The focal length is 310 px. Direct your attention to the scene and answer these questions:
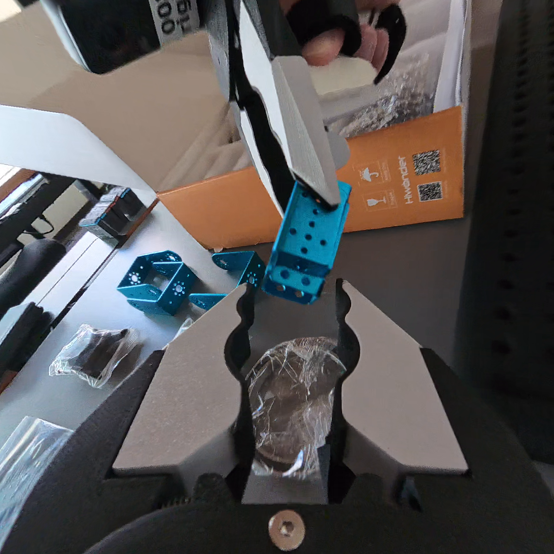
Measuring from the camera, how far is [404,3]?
418mm

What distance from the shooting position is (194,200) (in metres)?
0.338

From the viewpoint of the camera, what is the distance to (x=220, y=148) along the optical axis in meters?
0.388

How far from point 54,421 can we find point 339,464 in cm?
30.4

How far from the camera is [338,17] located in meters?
0.152

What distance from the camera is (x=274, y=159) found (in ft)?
0.648

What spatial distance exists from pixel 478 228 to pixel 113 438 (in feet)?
0.792

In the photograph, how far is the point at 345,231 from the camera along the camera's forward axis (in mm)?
302

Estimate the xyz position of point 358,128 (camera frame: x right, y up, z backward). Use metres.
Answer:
(0.071, 0.125, -0.279)

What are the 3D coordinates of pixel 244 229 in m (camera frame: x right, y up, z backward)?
(-0.033, 0.049, -0.346)

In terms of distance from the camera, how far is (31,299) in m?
0.563

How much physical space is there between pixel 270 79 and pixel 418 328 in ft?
0.546

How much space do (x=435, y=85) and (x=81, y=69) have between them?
0.543 metres

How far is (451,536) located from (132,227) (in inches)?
23.90

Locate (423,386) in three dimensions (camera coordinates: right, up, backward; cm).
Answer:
(3.8, -2.8, -7.5)

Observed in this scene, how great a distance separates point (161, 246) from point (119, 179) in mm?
124

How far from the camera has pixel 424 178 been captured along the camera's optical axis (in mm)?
233

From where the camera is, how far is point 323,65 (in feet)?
0.536
